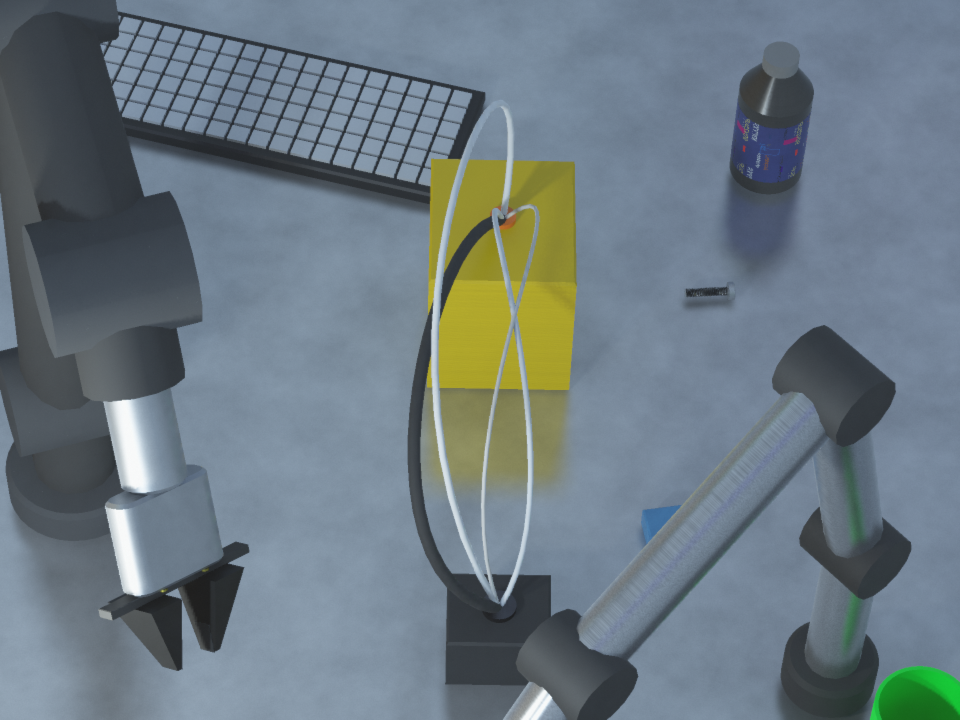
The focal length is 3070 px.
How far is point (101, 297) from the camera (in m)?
1.808
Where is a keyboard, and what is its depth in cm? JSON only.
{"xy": [286, 107], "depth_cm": 265.5}
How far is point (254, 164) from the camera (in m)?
2.630
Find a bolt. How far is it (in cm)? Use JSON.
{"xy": [712, 291], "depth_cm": 254.3}
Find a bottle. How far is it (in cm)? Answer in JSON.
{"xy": [772, 122], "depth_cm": 255.4}
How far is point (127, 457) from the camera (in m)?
1.865
